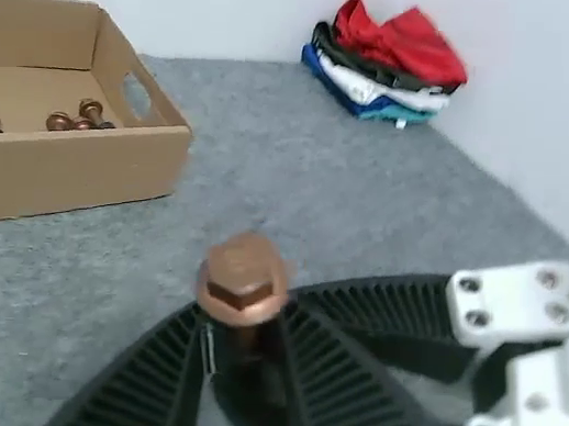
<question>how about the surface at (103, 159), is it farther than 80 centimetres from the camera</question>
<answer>No</answer>
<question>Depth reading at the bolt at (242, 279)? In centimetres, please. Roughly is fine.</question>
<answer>10 centimetres</answer>
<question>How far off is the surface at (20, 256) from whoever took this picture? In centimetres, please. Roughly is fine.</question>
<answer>31 centimetres</answer>
